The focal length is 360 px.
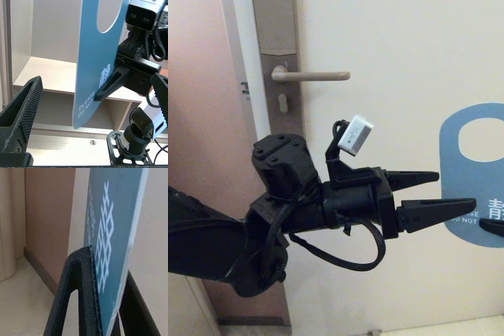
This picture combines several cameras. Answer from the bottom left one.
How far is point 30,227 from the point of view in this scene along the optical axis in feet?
3.60

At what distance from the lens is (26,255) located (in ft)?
3.89

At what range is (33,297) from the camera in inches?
42.27

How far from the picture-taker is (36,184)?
95.0cm

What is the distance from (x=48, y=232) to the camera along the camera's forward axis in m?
1.01

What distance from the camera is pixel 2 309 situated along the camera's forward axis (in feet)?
3.46

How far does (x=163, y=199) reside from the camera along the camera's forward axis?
0.48m
